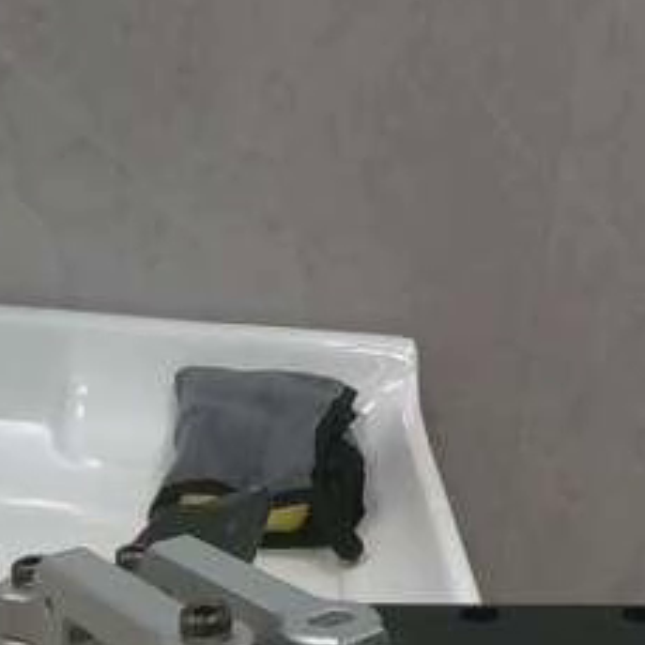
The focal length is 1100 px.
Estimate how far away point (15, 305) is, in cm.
69.9
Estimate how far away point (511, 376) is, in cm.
77.9
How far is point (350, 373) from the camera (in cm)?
71.0
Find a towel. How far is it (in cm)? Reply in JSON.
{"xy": [263, 457], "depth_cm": 58.3}
